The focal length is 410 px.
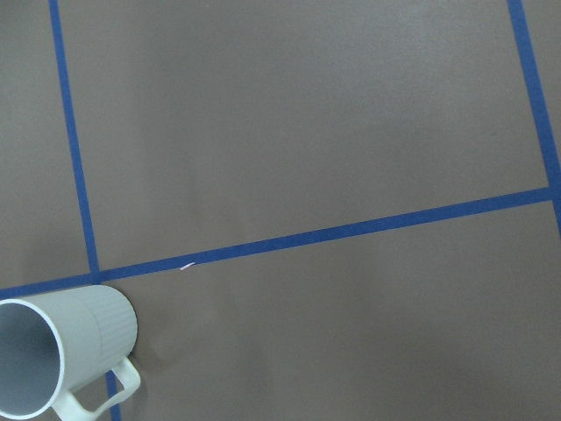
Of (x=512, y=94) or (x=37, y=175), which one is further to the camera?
(x=37, y=175)

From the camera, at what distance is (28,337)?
0.334 metres

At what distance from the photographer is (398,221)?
0.320 m

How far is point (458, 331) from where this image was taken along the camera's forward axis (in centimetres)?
30.8

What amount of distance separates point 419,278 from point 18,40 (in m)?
0.441

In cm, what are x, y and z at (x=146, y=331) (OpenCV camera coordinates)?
(-12.1, 11.0, 36.4)

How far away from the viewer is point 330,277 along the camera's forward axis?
330 millimetres

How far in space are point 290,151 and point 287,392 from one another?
200 mm

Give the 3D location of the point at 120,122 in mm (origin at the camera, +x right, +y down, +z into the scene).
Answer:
(-149, -81, 376)

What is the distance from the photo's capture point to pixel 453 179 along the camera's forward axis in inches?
12.30

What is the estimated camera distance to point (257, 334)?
34.2 cm

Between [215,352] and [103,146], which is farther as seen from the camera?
[103,146]

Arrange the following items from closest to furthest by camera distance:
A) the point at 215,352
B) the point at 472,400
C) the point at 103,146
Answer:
1. the point at 472,400
2. the point at 215,352
3. the point at 103,146

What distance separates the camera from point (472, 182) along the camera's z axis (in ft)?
1.016

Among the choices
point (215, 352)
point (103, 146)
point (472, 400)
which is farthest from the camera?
point (103, 146)

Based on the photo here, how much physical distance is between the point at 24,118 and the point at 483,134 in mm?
419

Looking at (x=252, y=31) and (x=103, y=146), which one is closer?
(x=252, y=31)

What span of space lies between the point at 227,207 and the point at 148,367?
0.527ft

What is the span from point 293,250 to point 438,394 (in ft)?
0.514

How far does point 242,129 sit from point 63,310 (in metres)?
0.198

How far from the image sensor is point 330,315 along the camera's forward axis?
330 mm

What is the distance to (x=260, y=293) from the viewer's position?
1.124ft

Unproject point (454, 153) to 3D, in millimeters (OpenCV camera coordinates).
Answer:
(133, -43, 313)
